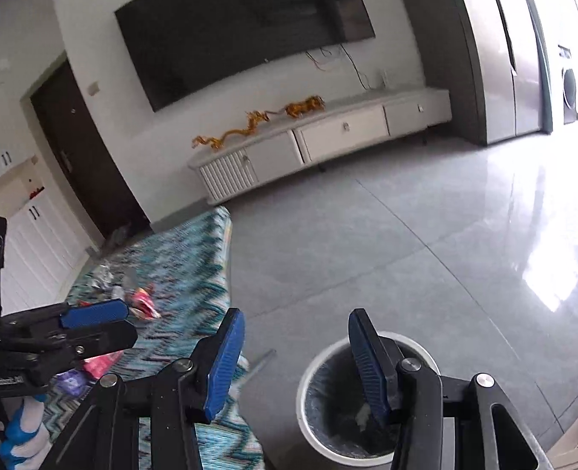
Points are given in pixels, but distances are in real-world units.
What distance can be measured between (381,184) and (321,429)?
1.263 m

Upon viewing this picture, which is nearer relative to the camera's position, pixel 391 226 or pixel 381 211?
pixel 391 226

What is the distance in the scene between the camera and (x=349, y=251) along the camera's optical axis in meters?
1.047

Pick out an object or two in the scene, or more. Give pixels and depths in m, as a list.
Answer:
- grey tiled floor [428,241]: 0.935 m

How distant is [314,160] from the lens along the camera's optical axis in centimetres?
158.3

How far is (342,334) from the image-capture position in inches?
29.95

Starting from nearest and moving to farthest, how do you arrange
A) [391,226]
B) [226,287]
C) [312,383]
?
[226,287] → [312,383] → [391,226]

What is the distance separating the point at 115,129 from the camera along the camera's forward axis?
1.448 m

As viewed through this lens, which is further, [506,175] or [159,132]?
[159,132]

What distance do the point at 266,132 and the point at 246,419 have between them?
4.645 ft

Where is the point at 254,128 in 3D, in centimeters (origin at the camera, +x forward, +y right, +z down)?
(156.9, -22.1, -67.9)

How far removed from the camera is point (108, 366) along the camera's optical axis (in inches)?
11.64

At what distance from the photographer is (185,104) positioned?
57.74 inches

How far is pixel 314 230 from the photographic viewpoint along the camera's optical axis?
4.063 feet

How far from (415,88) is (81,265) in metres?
3.377

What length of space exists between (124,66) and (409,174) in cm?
196.7

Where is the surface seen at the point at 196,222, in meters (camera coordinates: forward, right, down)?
(0.564, -0.207, -0.030)

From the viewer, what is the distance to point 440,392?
0.189 ft
